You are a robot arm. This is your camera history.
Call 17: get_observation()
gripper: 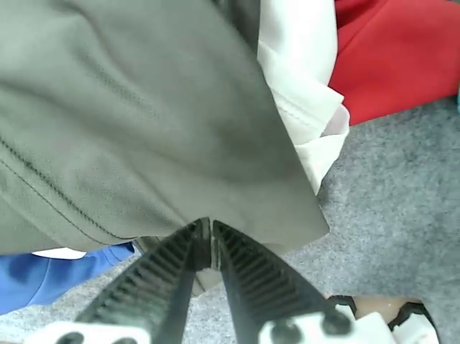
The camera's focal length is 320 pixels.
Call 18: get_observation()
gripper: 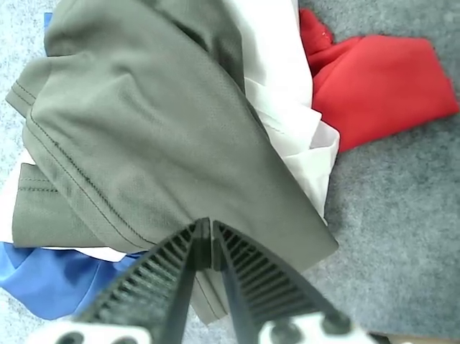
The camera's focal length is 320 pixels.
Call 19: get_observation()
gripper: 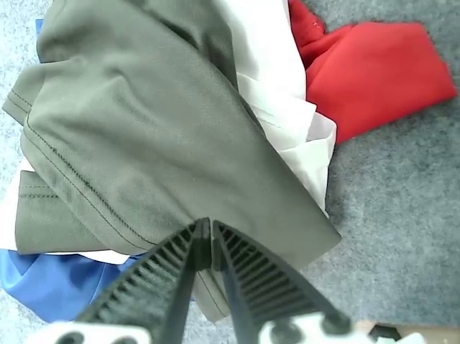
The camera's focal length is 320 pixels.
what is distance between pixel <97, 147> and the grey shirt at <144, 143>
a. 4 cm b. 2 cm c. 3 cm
a.
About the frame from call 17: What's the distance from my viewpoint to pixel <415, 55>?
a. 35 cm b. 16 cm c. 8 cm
b.
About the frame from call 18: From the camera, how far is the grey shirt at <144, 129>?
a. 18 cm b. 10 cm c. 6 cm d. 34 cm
a.
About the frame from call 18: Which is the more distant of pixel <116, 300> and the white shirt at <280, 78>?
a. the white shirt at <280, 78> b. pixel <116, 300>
a.
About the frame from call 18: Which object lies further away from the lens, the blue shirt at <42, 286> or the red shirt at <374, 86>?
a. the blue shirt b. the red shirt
a.
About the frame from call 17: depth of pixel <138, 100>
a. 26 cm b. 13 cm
b.
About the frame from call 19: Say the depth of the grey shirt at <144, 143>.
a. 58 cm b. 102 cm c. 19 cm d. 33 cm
c.
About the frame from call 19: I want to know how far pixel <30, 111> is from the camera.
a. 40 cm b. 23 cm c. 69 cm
b.
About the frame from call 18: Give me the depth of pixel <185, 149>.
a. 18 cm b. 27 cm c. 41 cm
a.
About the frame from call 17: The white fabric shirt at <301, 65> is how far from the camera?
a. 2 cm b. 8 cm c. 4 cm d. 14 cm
d.
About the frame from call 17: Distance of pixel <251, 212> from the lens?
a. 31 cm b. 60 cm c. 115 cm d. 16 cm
d.
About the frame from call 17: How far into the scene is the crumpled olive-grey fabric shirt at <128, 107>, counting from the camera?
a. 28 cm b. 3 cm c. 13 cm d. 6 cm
c.
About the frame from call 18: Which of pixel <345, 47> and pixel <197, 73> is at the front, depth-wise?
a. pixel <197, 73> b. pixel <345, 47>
a.
